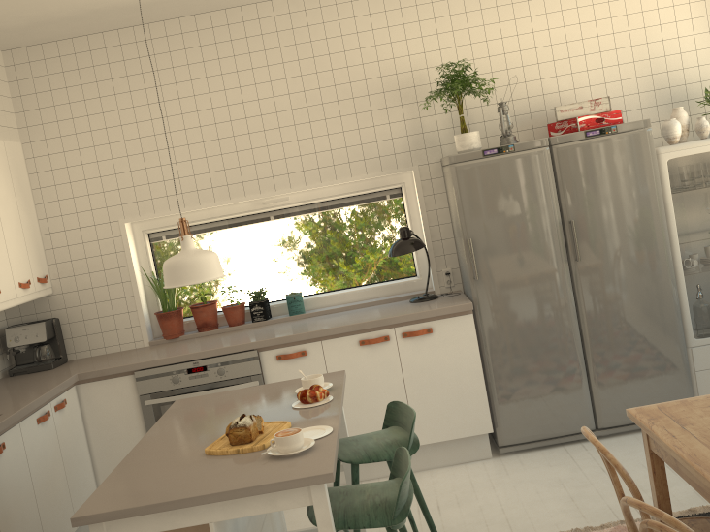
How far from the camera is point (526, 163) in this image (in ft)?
15.7

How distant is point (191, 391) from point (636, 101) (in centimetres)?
319

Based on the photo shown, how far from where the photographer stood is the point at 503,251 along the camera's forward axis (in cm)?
484

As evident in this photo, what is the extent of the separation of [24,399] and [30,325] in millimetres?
1002

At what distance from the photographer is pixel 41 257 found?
17.5 feet

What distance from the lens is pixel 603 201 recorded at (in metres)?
4.81

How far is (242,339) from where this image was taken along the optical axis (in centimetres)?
501

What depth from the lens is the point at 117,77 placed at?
530cm

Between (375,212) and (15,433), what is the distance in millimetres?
2540

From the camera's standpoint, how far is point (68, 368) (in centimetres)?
512

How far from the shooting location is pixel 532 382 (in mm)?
4908

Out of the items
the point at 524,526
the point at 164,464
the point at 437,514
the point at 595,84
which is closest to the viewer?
the point at 164,464

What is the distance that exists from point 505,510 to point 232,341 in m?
1.81

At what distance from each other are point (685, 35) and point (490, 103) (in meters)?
1.25

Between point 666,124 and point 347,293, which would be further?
point 347,293

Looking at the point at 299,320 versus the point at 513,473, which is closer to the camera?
the point at 513,473

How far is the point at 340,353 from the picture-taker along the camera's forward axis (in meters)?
4.87

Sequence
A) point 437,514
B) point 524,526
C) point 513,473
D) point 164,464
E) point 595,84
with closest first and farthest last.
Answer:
point 164,464 → point 524,526 → point 437,514 → point 513,473 → point 595,84

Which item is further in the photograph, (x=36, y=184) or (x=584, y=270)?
(x=36, y=184)

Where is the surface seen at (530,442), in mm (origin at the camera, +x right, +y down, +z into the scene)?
(1011, 1019, 4973)

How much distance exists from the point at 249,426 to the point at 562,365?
2484mm

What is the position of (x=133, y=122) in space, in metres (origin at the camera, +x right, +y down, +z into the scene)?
(-1.37, -0.89, 5.32)

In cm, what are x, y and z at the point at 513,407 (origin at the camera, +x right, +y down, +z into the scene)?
(91, 81, 493)
